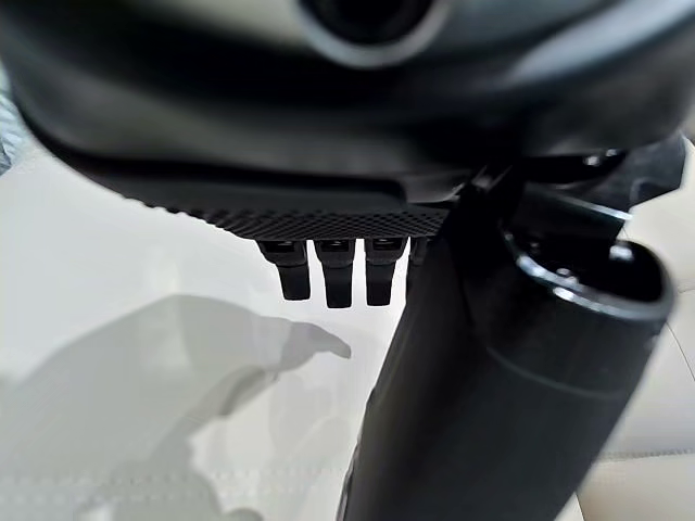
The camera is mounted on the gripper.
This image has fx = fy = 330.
Q1. For point x=316, y=243 and point x=337, y=354, whose distance to the camera is larger?
A1. point x=337, y=354

Q2. the depth at point x=561, y=503?
A2. 7.3 centimetres

Q3. What's the depth of point x=434, y=207 in this frame?
A3. 7.6 centimetres

Q4. how far away is point x=311, y=227 from the camera in this shot
A4. 9.0 centimetres

